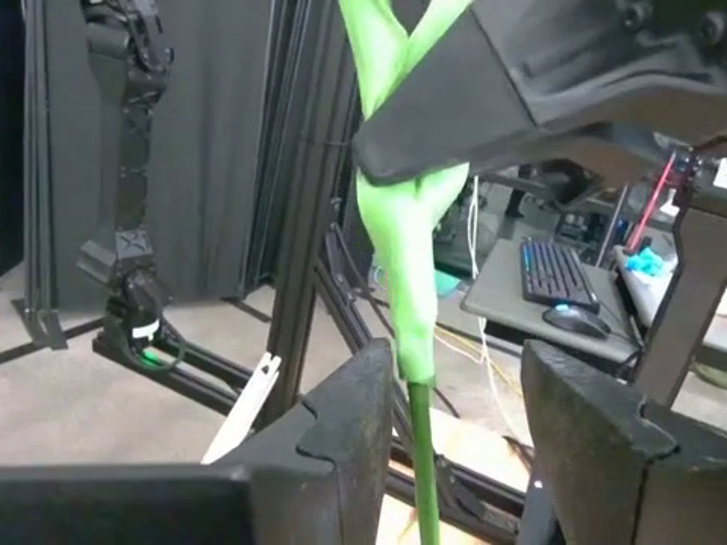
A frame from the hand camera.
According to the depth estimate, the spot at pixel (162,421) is 1.79 metres from the camera.
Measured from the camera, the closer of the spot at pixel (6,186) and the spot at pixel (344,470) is the spot at pixel (344,470).
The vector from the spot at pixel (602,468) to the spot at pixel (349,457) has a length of 0.04 metres.
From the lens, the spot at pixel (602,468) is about 0.07 metres away.
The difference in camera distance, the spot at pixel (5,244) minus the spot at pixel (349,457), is 2.28 metres.
